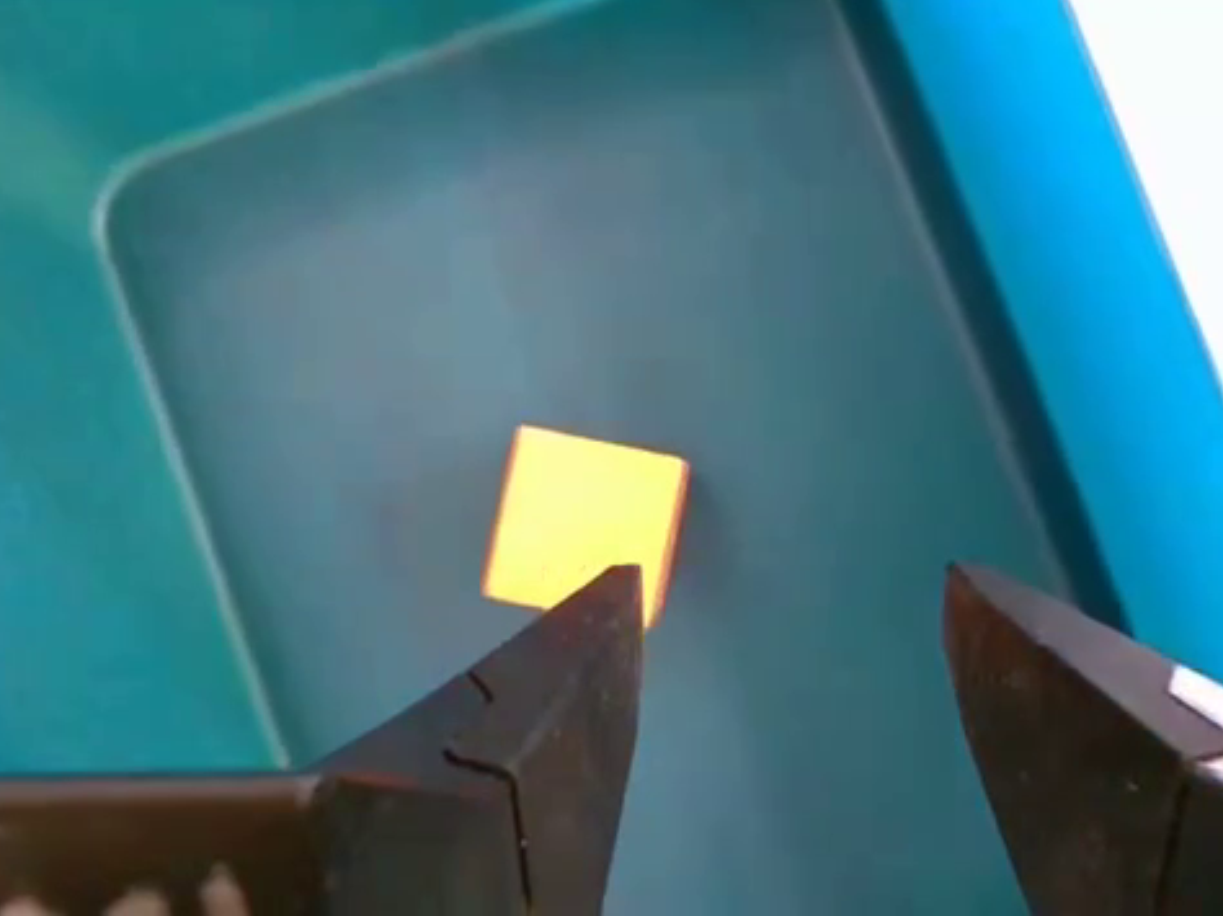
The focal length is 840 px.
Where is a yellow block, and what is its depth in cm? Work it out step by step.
Location: (589, 514)
Edges: (498, 510), (675, 546)
Size in pixels = √((675 − 498)² + (546 − 510)²) = 181 px
Real size ≈ 3.1 cm
Depth = focal length × real size ÷ size in pixels = 840 × 3.1 ÷ 181 = 14.4 cm
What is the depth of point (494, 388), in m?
0.179
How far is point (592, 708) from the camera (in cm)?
8.0
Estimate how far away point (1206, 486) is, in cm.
13.1
